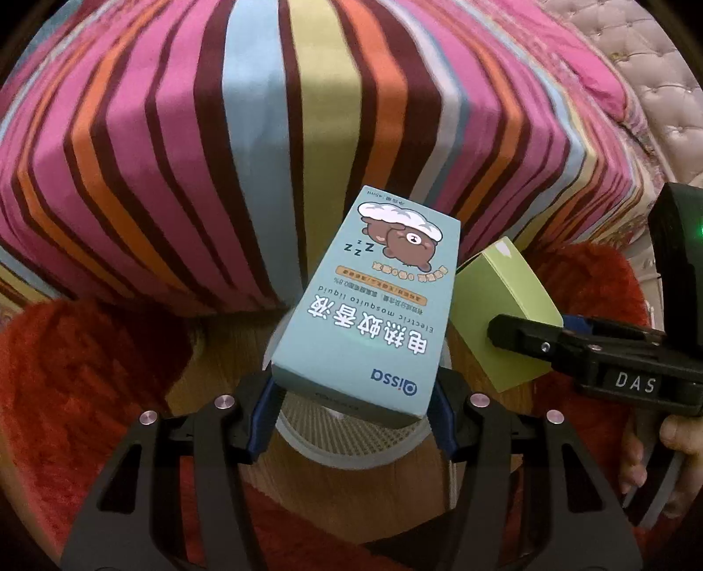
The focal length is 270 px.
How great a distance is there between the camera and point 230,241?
18.6cm

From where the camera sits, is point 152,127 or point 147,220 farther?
point 147,220

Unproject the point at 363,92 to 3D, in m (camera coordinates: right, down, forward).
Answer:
(0.006, -0.096, 0.110)

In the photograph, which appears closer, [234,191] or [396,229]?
[396,229]

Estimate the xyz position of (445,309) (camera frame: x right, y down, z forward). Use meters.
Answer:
(0.031, 0.008, 0.084)

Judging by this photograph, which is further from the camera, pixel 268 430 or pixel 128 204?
pixel 128 204

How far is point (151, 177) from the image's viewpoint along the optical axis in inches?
4.33

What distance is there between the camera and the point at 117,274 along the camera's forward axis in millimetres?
168

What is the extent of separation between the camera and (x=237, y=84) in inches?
3.58

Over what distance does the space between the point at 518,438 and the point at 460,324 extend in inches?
3.45

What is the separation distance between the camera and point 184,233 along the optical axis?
16.0cm

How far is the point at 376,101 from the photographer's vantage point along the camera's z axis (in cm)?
11.5

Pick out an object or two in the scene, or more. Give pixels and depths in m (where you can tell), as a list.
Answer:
- red rug [79,374]
- blue box [369,316]: 0.080 m
- striped bed [308,110]: 0.111 m
- bin [352,457]: 0.305 m

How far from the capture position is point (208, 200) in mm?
142

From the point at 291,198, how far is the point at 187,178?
2.65 inches

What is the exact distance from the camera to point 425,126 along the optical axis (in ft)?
0.431

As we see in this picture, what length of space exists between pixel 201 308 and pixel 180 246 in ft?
0.488

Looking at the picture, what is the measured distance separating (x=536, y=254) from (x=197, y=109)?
0.415 metres
